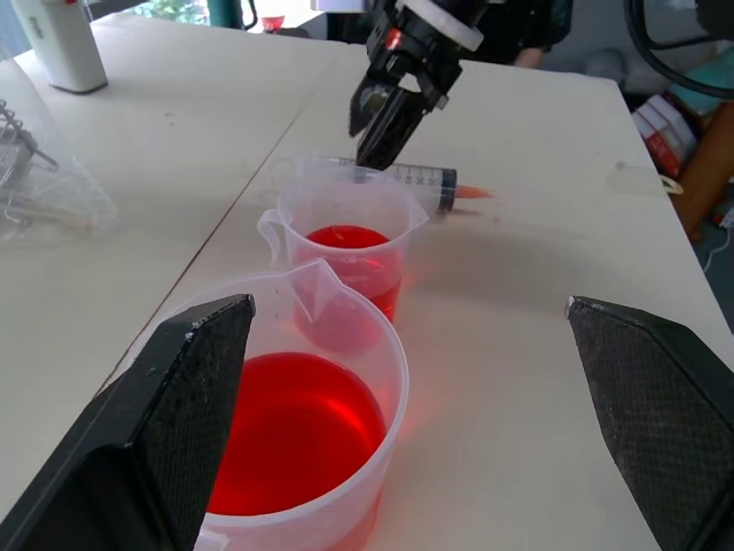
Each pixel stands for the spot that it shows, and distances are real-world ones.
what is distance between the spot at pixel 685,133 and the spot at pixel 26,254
1531 millimetres
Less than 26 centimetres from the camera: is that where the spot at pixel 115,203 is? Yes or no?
no
